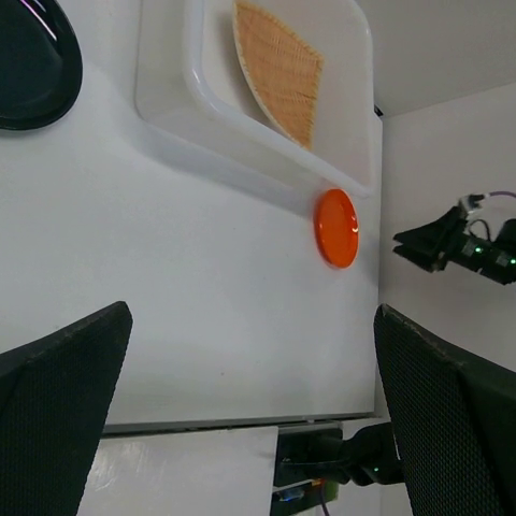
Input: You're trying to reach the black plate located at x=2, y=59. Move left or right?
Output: left
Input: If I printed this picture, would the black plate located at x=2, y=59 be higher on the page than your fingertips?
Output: yes
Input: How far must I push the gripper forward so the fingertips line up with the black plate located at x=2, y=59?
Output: 26.0 centimetres
